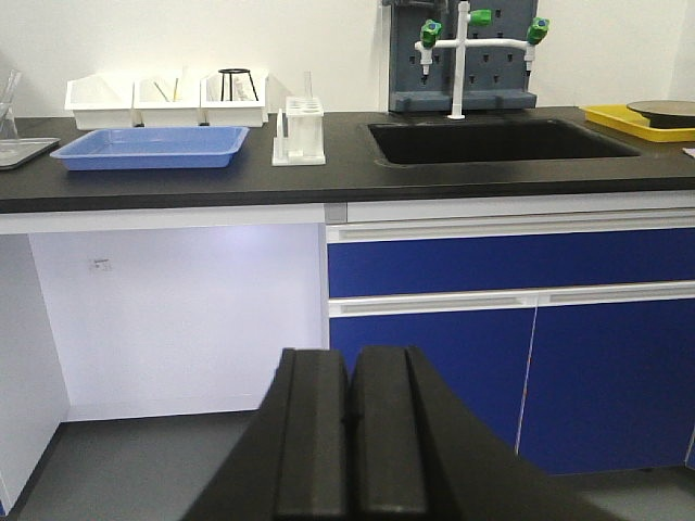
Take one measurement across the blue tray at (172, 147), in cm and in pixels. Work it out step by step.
Actual span ≈ 33.1 cm
Edges: (60, 149), (240, 146)
Span in pixels = √((240 - 60)² + (149 - 146)²) = 180 px
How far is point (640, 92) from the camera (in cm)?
160.8
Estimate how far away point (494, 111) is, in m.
1.483
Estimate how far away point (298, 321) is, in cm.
139.0
